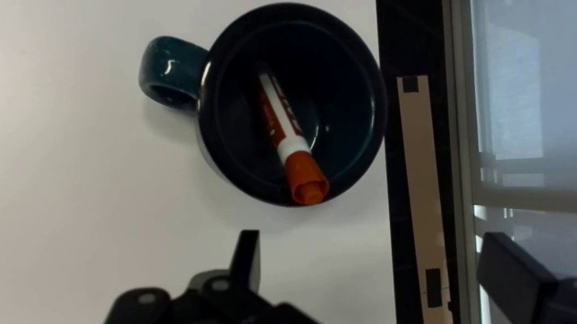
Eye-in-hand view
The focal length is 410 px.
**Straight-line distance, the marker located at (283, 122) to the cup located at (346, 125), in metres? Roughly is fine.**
0.05 metres

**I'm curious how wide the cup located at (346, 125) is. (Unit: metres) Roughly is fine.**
0.10 metres

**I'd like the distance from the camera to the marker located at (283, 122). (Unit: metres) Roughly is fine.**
0.23 metres

